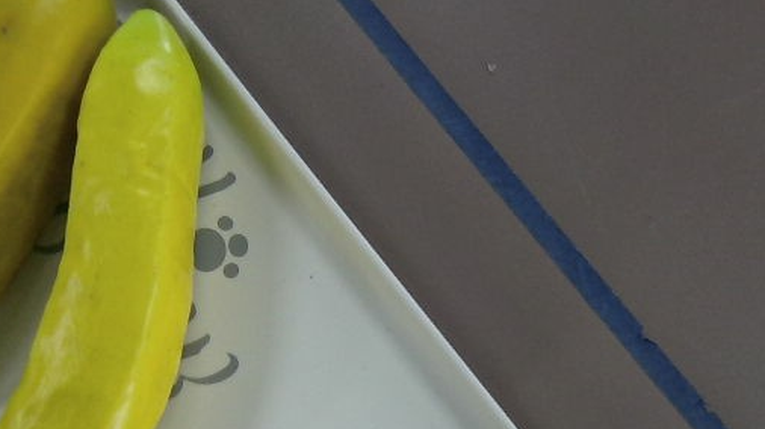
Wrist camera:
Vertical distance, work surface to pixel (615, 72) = 0.0 cm
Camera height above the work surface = 22.4 cm
